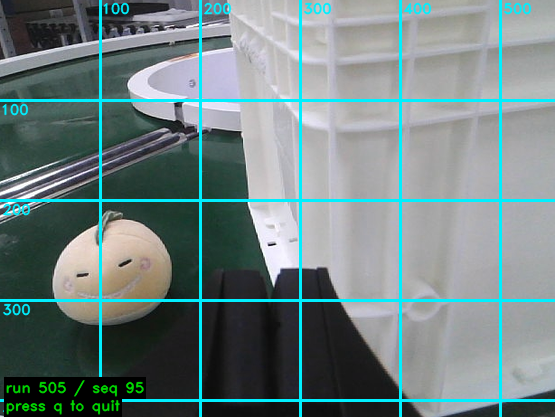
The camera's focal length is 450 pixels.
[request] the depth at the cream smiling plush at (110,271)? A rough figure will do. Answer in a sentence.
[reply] That's 297 mm.
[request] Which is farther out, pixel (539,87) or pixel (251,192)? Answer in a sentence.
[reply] Pixel (251,192) is the more distant one.
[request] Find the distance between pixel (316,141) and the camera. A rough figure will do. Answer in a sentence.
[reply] It's 191 mm away.
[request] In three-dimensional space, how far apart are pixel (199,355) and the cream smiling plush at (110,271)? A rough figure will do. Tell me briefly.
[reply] 241 mm or so.
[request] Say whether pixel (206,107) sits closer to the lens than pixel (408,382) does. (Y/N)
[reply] N
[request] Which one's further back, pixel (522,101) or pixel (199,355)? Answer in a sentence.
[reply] I'd go with pixel (522,101).
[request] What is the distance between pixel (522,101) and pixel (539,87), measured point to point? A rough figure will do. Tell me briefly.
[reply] About 8 mm, straight-line.
